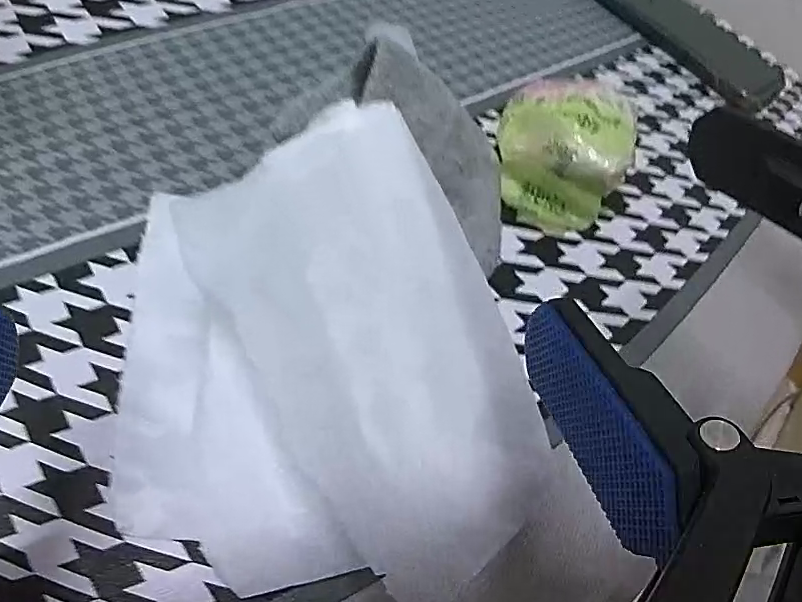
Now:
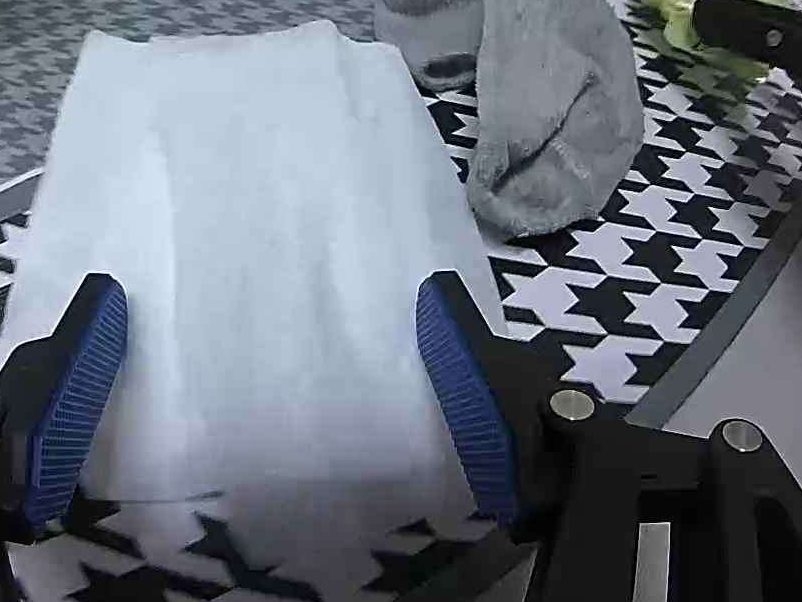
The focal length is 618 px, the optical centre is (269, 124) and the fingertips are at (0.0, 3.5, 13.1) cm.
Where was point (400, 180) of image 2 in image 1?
[262, 288]
